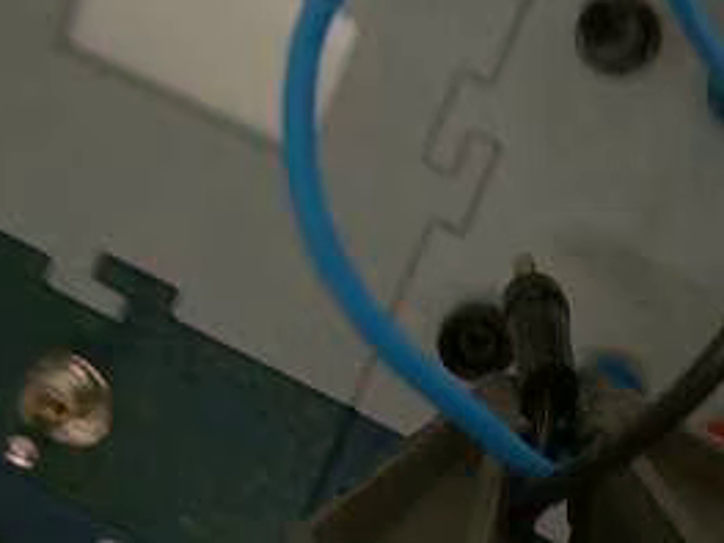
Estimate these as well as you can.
far object point (81, 166) vs point (670, 89):
point (81, 166)
d(point (670, 89), point (128, 395)):
4 inches
point (477, 216) z distance from camera:
8 inches
depth reading for point (452, 301):
8 inches
measured depth of point (128, 395):
9 inches
